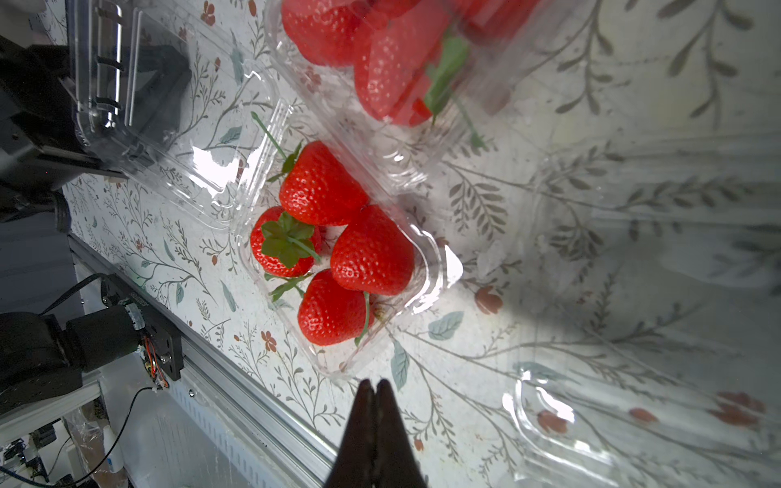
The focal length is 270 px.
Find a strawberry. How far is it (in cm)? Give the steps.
Pixel: (372, 256)
Opposite edges: (344, 231), (405, 287)
Size in the image = √((405 - 344)² + (287 - 231)²) = 83 px
True size ≈ 3.8 cm
Depth = focal length · true size / size in the image = 270 · 3.8 / 83 = 12.4 cm
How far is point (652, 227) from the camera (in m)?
0.094
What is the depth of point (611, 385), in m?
0.109
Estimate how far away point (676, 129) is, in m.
0.087
